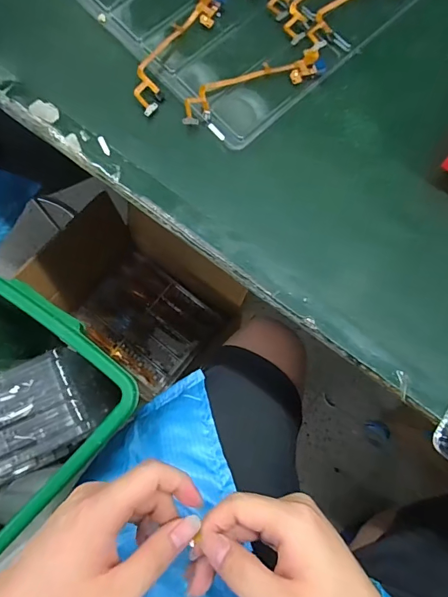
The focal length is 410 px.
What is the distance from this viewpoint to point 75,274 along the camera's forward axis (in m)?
0.85

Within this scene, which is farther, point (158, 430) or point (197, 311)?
point (197, 311)

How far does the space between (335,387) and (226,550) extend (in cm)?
80.8

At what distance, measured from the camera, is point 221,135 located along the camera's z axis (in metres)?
0.34

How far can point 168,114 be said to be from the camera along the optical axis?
0.34 metres

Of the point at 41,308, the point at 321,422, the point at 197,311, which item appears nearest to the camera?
the point at 41,308

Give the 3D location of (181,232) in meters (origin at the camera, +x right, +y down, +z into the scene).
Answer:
(-0.033, -0.051, 0.320)

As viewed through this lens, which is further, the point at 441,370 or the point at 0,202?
the point at 0,202

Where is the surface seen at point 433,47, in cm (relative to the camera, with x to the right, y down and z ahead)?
(18.6, -22.2, 36.7)

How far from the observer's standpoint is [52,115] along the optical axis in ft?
1.12

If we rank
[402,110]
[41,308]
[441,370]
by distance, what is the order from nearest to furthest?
[441,370] < [402,110] < [41,308]

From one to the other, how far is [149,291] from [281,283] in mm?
663

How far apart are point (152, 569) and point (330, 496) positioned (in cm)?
87.2

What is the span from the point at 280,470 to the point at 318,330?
0.31 metres

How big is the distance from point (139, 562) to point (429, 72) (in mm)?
437

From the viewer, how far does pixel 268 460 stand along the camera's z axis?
536 mm

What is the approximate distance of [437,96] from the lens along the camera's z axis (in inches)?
14.14

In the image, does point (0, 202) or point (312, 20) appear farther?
point (0, 202)

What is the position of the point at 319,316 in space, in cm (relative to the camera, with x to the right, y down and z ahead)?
(7.0, 1.3, 29.9)

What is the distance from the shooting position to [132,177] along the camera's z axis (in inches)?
12.90

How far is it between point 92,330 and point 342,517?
0.74 metres

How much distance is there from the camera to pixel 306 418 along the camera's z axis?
1.00m

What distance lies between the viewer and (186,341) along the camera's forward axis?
34.83 inches
